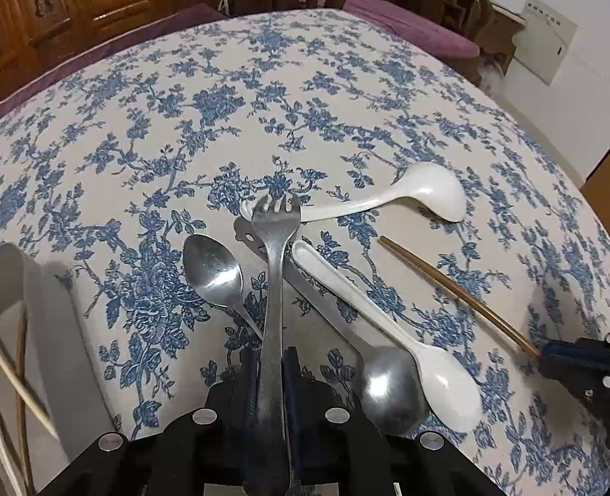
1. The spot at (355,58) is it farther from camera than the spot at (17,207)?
Yes
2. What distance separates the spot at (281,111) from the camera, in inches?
10
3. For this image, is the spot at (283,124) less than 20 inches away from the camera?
Yes
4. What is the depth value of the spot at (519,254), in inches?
8
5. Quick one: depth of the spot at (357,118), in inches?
10
